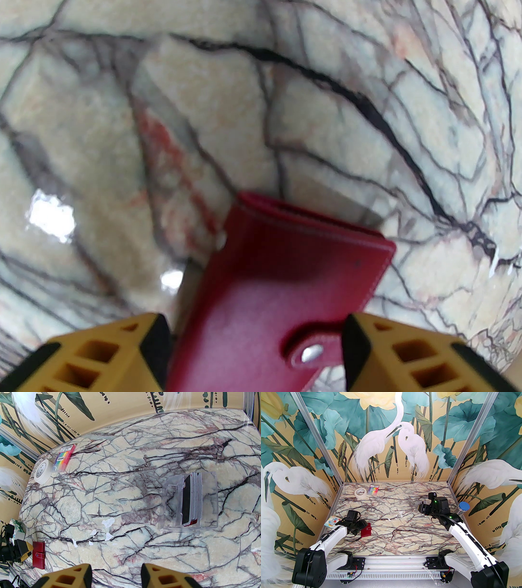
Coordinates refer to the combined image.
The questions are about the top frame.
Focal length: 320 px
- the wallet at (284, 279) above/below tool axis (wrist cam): up by 0.5 cm
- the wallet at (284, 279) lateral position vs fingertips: right by 1.5 cm
